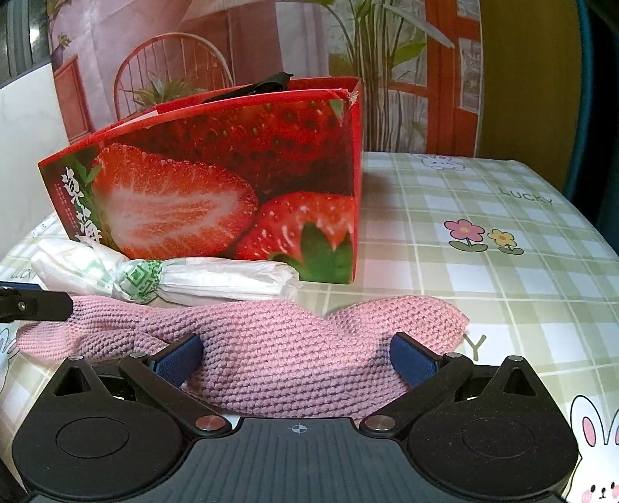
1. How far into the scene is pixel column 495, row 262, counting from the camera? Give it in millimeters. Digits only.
201
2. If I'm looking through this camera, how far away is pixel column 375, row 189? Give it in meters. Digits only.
0.325
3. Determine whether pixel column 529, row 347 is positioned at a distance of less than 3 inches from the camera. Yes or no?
No.
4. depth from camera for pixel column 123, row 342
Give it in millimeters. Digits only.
136
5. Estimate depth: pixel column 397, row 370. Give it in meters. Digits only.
0.116
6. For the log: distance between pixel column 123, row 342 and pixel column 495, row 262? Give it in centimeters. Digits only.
27.6
